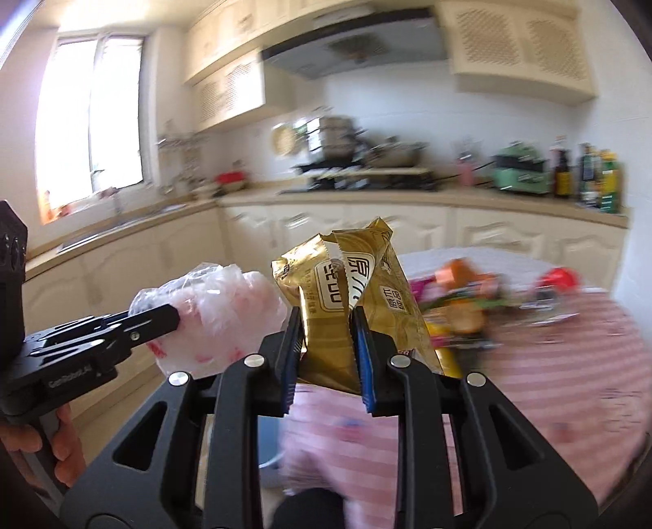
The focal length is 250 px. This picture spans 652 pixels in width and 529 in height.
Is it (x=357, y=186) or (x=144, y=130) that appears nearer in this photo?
(x=357, y=186)

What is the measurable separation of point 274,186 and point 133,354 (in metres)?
1.427

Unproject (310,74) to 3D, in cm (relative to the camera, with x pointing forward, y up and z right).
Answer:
(133.6, 114.3, -11.3)

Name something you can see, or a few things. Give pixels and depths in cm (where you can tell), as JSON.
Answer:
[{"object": "red can", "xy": [564, 278]}, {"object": "table", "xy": [570, 366]}, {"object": "clear plastic bag", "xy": [216, 309]}, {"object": "gold snack wrapper", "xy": [351, 293], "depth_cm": 11.8}]

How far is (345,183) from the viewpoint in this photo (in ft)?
3.635

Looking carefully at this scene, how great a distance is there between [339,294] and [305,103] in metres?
1.743

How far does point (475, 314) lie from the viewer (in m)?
0.234

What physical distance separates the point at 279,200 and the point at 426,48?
1116 millimetres

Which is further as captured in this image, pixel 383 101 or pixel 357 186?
pixel 383 101

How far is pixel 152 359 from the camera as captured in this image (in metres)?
1.004

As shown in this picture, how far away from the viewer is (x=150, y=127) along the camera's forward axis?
1345 millimetres

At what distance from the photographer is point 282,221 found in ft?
3.892

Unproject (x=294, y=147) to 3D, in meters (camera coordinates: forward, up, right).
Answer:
(1.631, 0.711, -0.228)

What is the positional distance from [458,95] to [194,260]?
1729 mm

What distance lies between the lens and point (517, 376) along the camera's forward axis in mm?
183

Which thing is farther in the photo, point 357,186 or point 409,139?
point 409,139

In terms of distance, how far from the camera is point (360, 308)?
4.35 inches

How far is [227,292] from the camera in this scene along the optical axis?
15.2 cm
